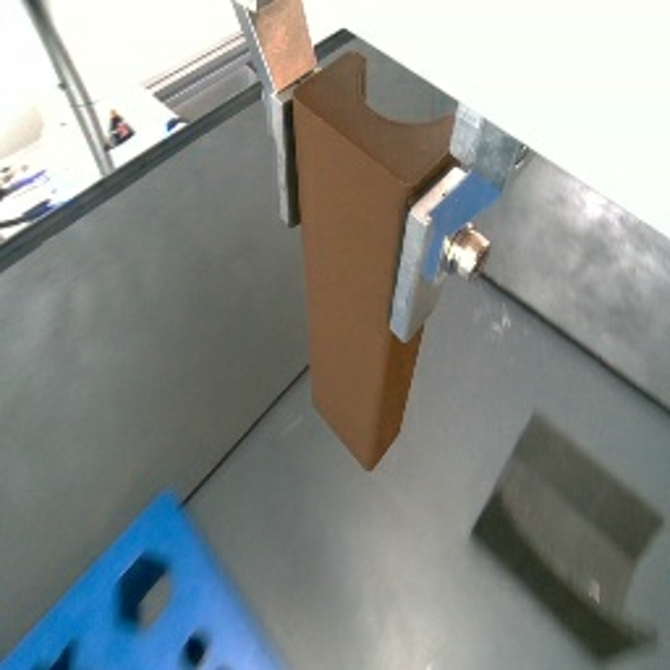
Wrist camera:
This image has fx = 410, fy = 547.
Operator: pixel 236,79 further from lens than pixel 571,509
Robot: yep
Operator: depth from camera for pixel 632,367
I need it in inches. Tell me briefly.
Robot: Approximately 17.4 in.
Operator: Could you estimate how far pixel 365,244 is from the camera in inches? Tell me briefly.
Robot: Somewhere near 5.3 in.
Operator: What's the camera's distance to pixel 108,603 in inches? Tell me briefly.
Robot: It's about 12.0 in away.
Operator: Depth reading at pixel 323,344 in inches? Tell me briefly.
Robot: The camera is 7.6 in from pixel 323,344.
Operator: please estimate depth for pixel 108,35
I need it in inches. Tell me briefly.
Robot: Approximately 28.7 in.
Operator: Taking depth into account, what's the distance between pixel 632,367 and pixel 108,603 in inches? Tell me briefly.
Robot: Roughly 20.9 in.
